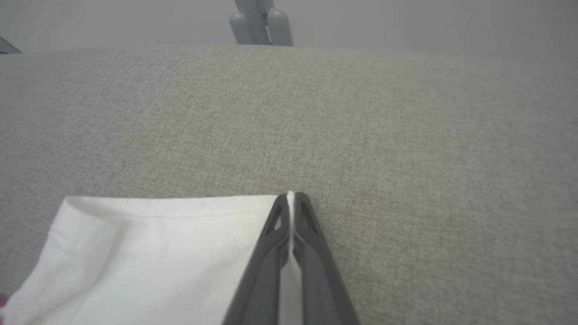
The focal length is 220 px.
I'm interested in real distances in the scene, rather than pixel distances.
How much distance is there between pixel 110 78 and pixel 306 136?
0.170 metres

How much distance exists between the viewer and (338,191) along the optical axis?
9.1 centimetres

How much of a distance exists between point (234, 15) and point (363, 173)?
44.6 cm

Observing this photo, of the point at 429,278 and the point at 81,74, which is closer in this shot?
the point at 429,278

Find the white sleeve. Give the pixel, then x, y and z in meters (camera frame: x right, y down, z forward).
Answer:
(153, 243), at (-0.060, 0.028, 0.097)

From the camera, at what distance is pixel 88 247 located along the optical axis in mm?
98

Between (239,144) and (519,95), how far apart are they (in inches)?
5.50

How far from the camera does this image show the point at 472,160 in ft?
0.292

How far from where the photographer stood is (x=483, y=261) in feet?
0.235

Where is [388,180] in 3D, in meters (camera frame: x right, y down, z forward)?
(0.040, 0.000, 0.090)

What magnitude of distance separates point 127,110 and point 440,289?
186mm

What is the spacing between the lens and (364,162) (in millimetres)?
96

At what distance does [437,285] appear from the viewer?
0.232ft

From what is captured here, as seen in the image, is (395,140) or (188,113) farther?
(188,113)

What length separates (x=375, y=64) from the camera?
131 millimetres

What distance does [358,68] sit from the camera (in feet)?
0.425

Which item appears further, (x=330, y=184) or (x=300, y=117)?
(x=300, y=117)

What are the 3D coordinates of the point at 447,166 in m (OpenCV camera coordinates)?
(0.064, -0.006, 0.090)
